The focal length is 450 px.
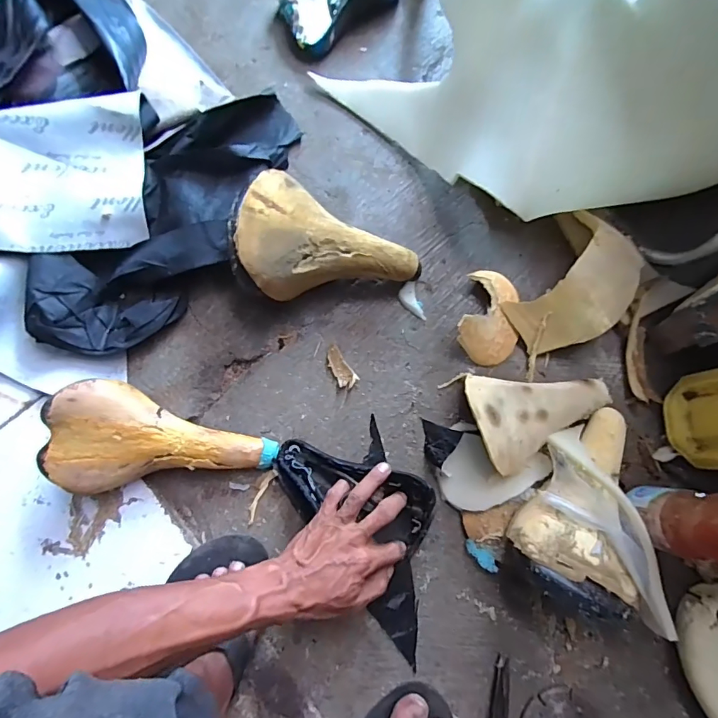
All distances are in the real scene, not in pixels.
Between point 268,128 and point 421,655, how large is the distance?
2.405ft

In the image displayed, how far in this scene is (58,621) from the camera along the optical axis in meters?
0.333

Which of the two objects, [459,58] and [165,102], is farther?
[165,102]

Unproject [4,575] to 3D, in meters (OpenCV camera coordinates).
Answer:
(-0.418, 0.255, 0.532)

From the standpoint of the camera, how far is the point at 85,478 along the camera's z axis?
1.676ft

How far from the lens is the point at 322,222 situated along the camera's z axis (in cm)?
55.6

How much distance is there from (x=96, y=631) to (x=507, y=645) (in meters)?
0.437

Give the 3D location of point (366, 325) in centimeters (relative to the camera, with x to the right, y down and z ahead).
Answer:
(1.1, -4.5, 60.8)

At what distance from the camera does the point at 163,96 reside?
65.0cm

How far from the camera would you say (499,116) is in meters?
0.534

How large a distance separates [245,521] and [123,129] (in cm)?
53.1

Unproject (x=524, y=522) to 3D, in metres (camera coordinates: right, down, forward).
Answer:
(0.187, 0.184, 0.510)

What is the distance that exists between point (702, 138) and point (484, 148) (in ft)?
0.806

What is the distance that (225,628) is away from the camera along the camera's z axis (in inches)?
15.28

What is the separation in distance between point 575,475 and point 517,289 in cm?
24.9

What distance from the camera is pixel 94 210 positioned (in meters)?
0.574

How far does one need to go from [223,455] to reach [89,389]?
0.538 feet

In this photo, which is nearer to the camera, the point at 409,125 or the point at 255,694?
the point at 255,694

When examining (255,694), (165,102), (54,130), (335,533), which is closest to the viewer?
(335,533)

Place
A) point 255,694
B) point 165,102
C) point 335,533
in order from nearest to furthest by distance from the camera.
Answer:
point 335,533
point 255,694
point 165,102

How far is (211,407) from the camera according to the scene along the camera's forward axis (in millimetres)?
596

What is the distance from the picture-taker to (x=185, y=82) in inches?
26.28

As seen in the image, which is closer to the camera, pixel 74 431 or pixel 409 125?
pixel 74 431
